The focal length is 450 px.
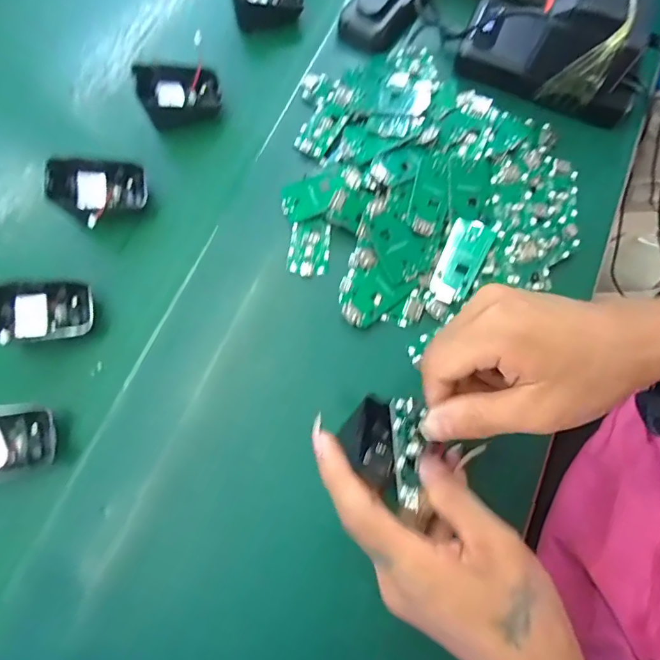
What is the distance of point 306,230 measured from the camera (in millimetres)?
362

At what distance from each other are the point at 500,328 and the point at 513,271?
148 mm

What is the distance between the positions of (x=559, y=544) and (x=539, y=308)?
0.823ft

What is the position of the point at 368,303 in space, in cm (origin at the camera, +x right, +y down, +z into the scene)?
(2.9, -2.0, 33.4)

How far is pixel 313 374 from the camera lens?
43.8 centimetres

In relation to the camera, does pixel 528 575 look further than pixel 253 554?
No

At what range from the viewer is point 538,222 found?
357mm

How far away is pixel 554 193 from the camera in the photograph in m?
0.367

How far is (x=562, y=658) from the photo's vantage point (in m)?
0.197

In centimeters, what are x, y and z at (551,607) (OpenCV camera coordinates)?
(10.3, 12.9, 20.7)

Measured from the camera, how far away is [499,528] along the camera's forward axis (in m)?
0.226

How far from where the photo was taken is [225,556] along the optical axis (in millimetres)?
416

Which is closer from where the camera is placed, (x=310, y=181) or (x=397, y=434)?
(x=397, y=434)

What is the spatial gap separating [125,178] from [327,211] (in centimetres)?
16.4

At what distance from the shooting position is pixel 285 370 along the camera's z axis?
43.2cm

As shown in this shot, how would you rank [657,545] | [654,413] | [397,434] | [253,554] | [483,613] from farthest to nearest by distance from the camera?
[253,554], [657,545], [654,413], [397,434], [483,613]

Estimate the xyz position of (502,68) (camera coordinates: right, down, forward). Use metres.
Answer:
(0.149, -0.225, 0.383)

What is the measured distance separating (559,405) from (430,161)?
225 millimetres

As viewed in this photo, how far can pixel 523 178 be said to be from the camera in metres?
0.359

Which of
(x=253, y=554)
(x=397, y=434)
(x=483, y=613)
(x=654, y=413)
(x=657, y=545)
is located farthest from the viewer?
(x=253, y=554)

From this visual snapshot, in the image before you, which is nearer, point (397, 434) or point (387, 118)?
point (397, 434)

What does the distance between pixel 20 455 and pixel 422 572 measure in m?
0.274

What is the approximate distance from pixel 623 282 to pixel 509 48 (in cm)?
82.7
